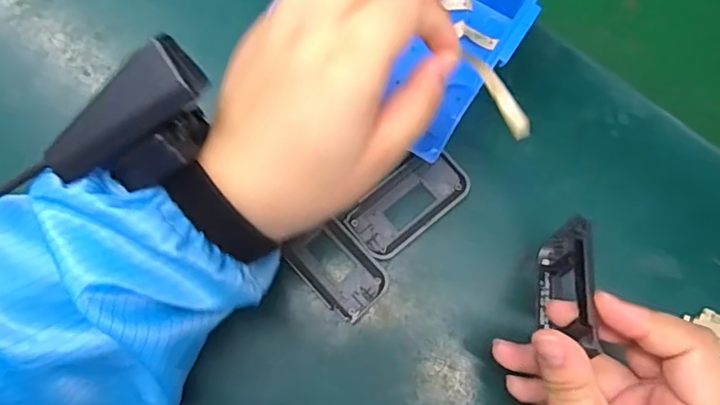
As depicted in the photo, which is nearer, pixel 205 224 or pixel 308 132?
pixel 308 132

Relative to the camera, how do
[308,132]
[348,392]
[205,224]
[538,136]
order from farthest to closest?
[538,136]
[348,392]
[205,224]
[308,132]

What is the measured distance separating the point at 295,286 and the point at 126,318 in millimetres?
108

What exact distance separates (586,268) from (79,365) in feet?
0.806

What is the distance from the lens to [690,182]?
1.125 ft

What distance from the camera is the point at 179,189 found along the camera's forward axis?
0.796 feet

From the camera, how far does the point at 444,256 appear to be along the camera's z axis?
33.6 centimetres

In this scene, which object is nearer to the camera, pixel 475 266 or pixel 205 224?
pixel 205 224

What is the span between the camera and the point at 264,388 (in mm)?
319

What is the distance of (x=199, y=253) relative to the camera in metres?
0.235

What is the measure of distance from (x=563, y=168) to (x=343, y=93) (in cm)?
19.2

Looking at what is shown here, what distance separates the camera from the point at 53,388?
0.906ft

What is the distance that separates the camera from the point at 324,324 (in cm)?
32.7

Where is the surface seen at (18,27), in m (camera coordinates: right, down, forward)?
(-0.226, -0.116, 0.371)

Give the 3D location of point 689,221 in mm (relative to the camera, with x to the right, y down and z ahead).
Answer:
(199, 12, 339)

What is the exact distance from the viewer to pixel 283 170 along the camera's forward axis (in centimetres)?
22.6

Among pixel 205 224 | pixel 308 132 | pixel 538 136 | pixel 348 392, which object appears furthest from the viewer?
pixel 538 136

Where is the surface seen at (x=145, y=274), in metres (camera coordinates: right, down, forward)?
(-0.093, 0.031, 0.243)

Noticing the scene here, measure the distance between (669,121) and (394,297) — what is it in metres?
0.208

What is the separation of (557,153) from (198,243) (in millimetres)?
231

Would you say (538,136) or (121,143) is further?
(538,136)

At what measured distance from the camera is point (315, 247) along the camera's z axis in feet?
1.104

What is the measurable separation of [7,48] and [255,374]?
10.66 inches
